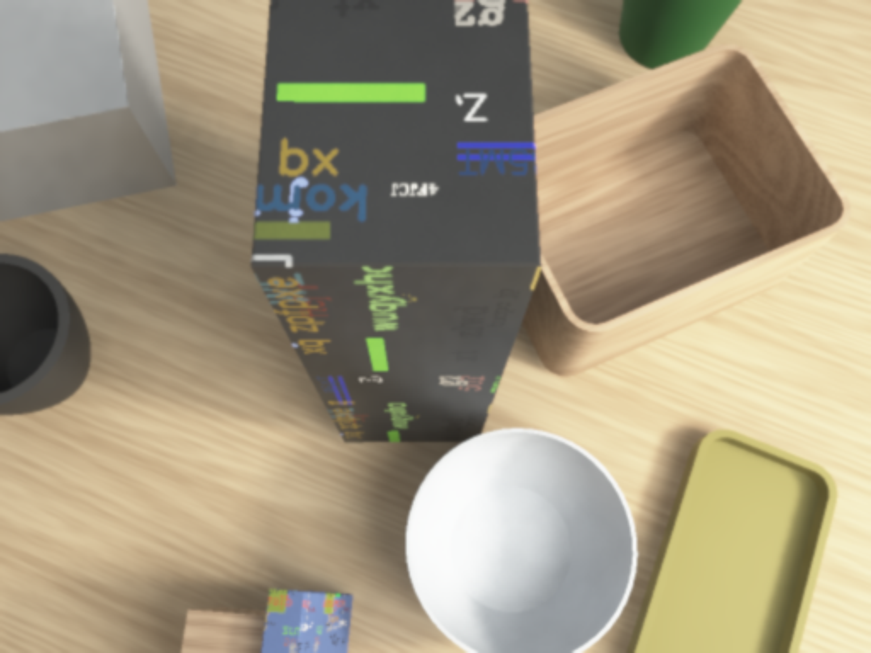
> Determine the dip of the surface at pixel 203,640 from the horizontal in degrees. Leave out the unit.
0
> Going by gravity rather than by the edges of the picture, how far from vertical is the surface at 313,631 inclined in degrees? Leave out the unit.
11
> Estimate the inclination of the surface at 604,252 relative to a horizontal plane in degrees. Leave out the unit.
0
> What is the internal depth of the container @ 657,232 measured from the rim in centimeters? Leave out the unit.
7.4
